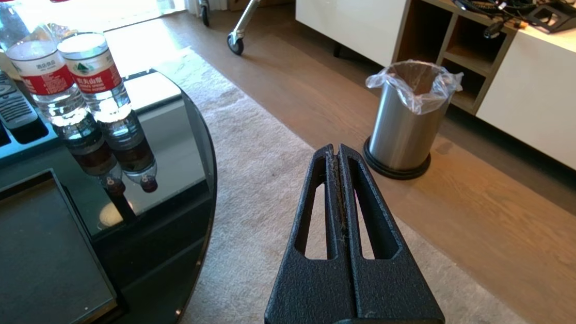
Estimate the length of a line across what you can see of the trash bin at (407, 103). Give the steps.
Actual size ~ 36.6 cm
Edge pixels: (384, 175), (421, 61)
Size in the image = sqrt((421 - 384)**2 + (175 - 61)**2) = 120 px
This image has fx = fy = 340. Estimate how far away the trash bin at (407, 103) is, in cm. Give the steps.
Depth = focal length * actual size / size in the image = 340 * 36.6 / 120 = 103.7 cm
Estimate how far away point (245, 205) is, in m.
0.997
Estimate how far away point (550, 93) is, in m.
0.946
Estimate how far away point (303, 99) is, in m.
1.378
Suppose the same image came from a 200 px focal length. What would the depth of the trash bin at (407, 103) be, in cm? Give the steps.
Depth = focal length * actual size / size in the image = 200 * 36.6 / 120 = 61.0 cm
